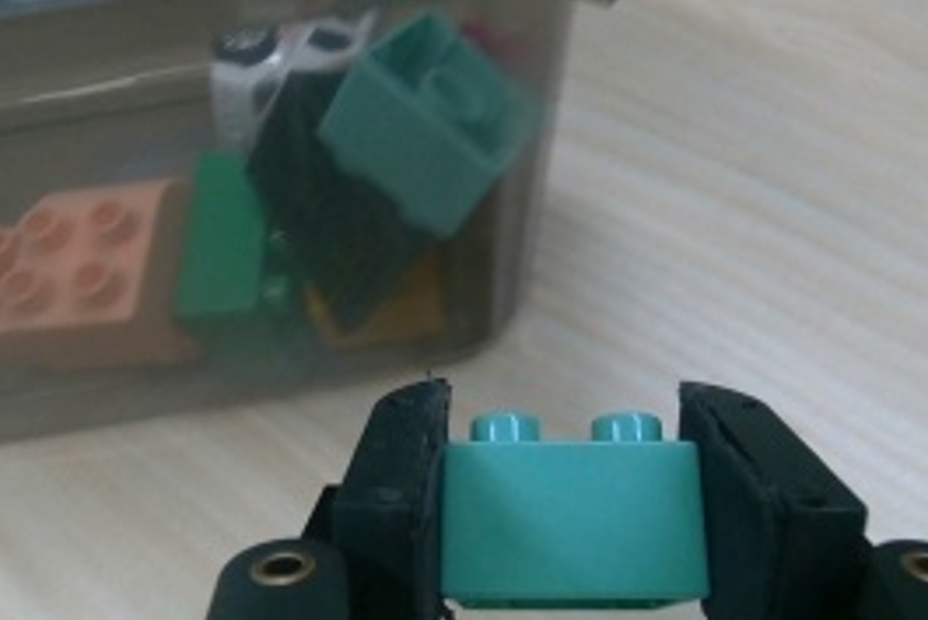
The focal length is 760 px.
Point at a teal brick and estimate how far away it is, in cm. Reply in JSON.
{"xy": [572, 516], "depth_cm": 8.8}
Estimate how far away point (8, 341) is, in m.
0.173
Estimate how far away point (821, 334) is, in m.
0.205
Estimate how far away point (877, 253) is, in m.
0.216
